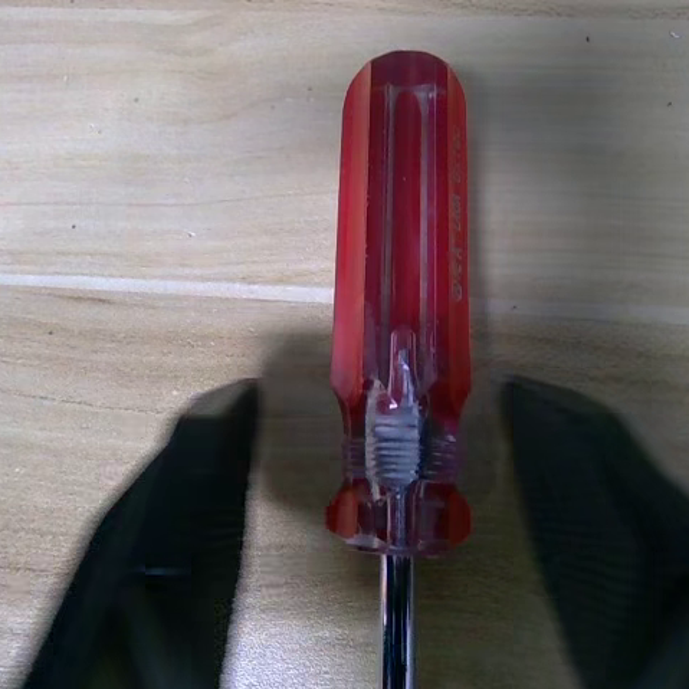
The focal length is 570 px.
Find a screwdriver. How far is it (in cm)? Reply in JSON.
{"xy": [400, 309], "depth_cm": 9.5}
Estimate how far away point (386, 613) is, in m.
0.092
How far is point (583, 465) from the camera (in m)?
0.077
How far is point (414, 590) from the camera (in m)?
0.093
